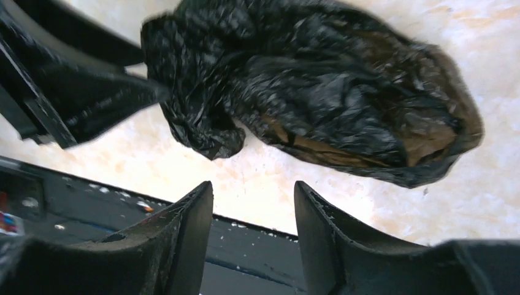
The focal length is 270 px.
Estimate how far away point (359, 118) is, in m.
0.188
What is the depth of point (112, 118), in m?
0.197
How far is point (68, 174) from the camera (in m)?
0.364
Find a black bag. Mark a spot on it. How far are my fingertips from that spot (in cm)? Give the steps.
Where the fingertips would meet: pixel (253, 186), depth ≈ 14.9 cm
Black bag: pixel (349, 94), depth ≈ 18.7 cm
Ahead = object depth − fingertip depth = 18.7 − 14.9 = 3.8 cm
Right of the fingertips ≈ 6.7 cm
Down from the fingertips ≈ -5.9 cm
Straight-line distance = √(ahead² + right² + down²) = √(3.8² + 6.7² + (-5.9)²) = 9.7 cm
